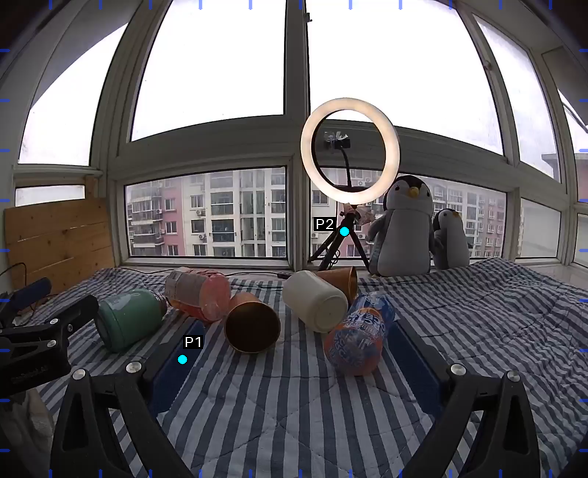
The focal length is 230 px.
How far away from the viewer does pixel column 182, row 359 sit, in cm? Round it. Approximately 8 cm.
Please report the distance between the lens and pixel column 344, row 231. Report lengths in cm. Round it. Approximately 55 cm.
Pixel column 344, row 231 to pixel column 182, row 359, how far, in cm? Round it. Approximately 52 cm.
